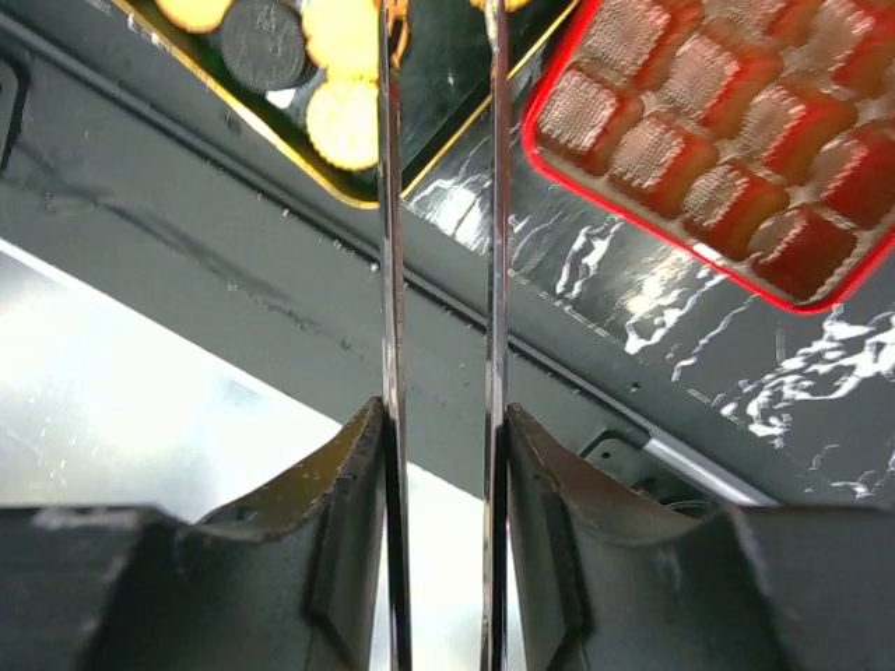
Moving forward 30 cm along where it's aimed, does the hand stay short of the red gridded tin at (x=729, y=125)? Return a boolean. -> false
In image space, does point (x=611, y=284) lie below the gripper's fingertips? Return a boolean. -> false
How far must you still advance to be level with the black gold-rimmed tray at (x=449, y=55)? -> approximately 21.4 cm
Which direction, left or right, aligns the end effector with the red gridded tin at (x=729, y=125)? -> right
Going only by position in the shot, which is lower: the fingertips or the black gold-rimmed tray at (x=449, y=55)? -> the fingertips
